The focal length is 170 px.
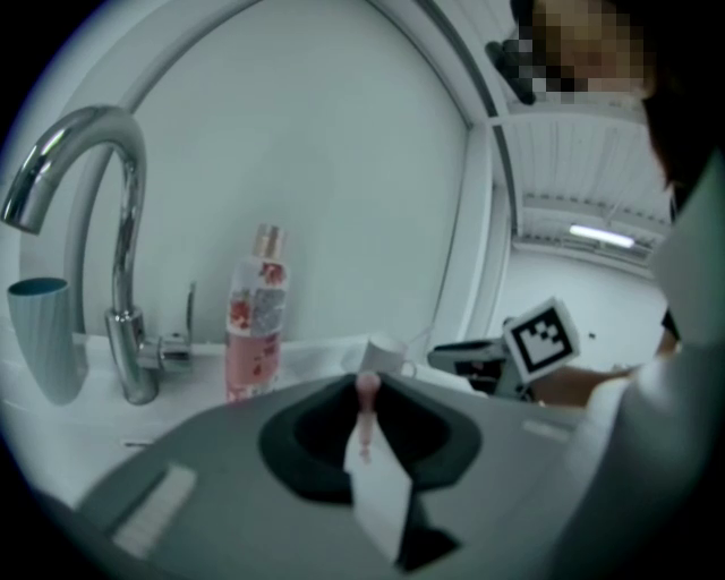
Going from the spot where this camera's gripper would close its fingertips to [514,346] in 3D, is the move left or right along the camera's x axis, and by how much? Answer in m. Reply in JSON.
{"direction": "right", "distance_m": 0.138}

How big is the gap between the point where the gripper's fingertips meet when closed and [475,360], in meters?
0.14

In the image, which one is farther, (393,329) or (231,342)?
(393,329)

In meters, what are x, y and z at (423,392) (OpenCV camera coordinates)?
(0.029, 0.051, 0.075)

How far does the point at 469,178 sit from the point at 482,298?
1.30 meters

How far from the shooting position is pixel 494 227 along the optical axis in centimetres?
169.1

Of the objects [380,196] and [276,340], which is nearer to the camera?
[276,340]

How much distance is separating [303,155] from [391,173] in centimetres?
32.5

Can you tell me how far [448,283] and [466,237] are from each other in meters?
0.35

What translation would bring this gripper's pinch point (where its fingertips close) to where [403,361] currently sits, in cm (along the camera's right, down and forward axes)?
(6.5, 8.1, 18.9)

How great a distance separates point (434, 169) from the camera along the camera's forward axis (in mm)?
725

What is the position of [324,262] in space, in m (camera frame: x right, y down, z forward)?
(-0.105, -0.072, 0.435)

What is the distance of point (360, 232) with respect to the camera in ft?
1.63

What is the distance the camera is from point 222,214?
26.0cm

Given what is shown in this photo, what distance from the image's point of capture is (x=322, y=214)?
1.322ft

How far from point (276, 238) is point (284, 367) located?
0.728ft

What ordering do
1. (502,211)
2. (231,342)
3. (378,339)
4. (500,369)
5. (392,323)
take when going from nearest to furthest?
(231,342), (500,369), (378,339), (392,323), (502,211)

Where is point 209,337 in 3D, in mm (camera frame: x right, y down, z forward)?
(-320, 97, 273)

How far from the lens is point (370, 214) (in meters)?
0.51

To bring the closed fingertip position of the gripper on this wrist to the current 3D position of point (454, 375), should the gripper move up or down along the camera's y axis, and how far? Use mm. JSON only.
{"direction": "down", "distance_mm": 60}

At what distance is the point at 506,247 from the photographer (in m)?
2.19

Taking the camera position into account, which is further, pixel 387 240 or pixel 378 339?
pixel 387 240

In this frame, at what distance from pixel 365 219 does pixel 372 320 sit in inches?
13.52

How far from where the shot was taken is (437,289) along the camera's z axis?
3.213 feet

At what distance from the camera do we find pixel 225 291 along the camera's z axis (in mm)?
288

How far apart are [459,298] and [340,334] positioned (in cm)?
89.6

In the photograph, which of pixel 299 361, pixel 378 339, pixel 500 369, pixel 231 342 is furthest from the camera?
pixel 378 339
